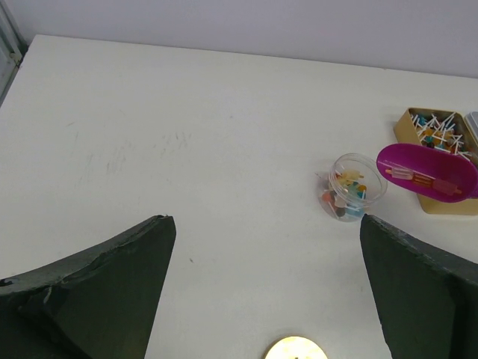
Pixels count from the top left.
Measured sideways from the fingers, the position of the magenta scoop is 8.0 inches right.
Counting only the direction the gripper points, the magenta scoop is ahead of the jaw tips by 7.3 inches.
